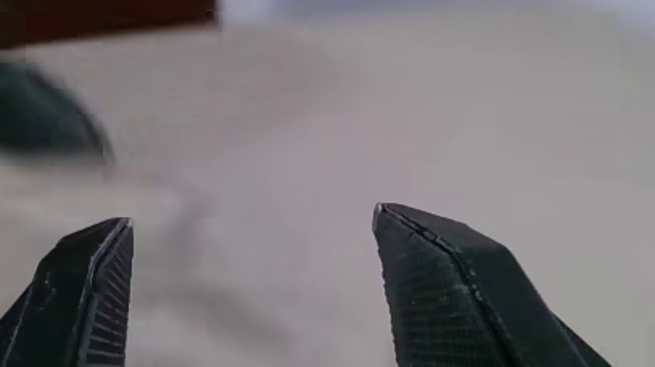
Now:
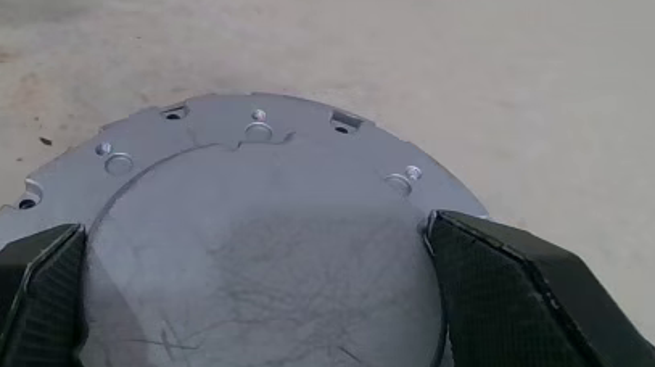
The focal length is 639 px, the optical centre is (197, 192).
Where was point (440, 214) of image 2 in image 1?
on the gripper
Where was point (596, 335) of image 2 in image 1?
on the gripper
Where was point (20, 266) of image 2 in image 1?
on the gripper
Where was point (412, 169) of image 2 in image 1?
out of view
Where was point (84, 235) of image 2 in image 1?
on the gripper
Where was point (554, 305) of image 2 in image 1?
on the gripper
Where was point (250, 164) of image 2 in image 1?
out of view
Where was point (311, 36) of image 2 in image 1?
out of view
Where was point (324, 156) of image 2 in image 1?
out of view
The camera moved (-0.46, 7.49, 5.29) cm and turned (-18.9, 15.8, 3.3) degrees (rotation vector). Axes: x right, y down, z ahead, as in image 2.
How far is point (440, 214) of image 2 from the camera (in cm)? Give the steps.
Same point in image 1: it moves with the camera, so can't triangulate
Depth: about 10.2 cm
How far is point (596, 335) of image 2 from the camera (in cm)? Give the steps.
Same point in image 1: it moves with the camera, so can't triangulate
Depth: about 6.4 cm
